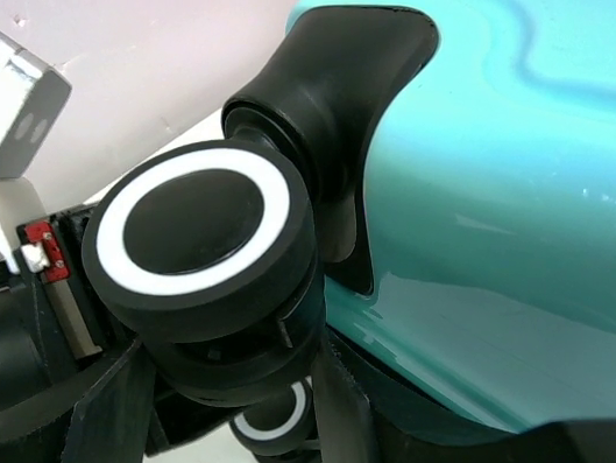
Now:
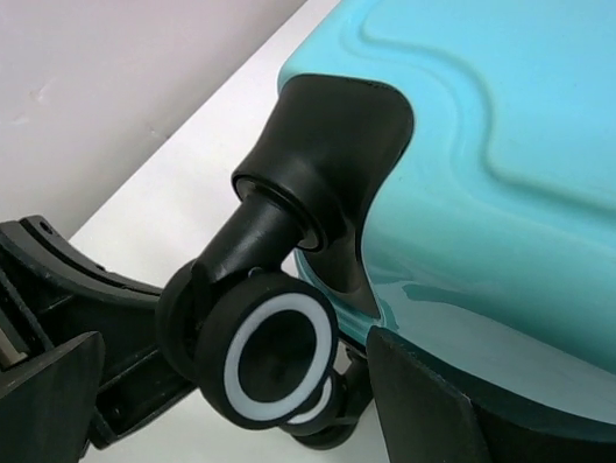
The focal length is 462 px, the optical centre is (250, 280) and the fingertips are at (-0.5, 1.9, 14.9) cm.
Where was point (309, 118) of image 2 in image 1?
[316, 45]
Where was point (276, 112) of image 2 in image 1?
[284, 43]
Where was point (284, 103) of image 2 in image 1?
[294, 35]
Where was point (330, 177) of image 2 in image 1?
[333, 110]
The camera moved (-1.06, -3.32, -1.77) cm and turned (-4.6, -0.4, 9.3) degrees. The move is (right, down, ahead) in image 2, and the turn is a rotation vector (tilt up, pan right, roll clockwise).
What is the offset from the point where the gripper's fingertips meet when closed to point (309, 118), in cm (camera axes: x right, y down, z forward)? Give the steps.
Same point in image 1: (316, 45)
Lens distortion: small
Without the rotation = (316, 45) rotated by (4.6, 0.4, -9.3) degrees = (279, -12)
Disparity in y = -12 - 118 = -130 px
Pixels from centre = -12 - 280 = -292 px
Depth = (focal length · move down - pixels from centre · move ahead) / disparity = (462 · (-3.32) - (-292) · (-1.77)) / (-130) = (-1533.84 - 516.84) / (-130) = -2050.68 / (-130) = 15.8 cm
Right of the camera = (x - centre x) · depth / focal length = (309 - 250) · 15.8 / 462 = 2.0 cm
Down from the camera = (y - centre y) · depth / focal length = (118 - 280) · 15.8 / 462 = -5.5 cm
From the fingertips = (right, down, depth) - fingertips = (2.0, -5.5, 15.8) - (-0.5, 1.9, 14.9) = (2.5, -7.4, 0.9) cm
Between the fingers? no
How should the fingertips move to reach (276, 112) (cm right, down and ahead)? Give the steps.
Same point in image 1: (284, 43)
Lens distortion: small
Without the rotation = (284, 43) rotated by (4.6, 0.4, -9.3) degrees = (245, -9)
Disparity in y = -9 - 112 = -121 px
Pixels from centre = -9 - 280 = -289 px
Depth = (focal length · move down - pixels from centre · move ahead) / disparity = (462 · (-3.32) - (-289) · (-1.77)) / (-121) = (-1533.84 - 511.53) / (-121) = -2045.37 / (-121) = 16.9 cm
Right of the camera = (x - centre x) · depth / focal length = (276 - 250) · 16.9 / 462 = 1.0 cm
Down from the camera = (y - centre y) · depth / focal length = (112 - 280) · 16.9 / 462 = -6.1 cm
From the fingertips = (right, down, depth) - fingertips = (1.0, -6.1, 16.9) - (-0.5, 1.9, 14.9) = (1.5, -8.0, 2.0) cm
Between the fingers? no
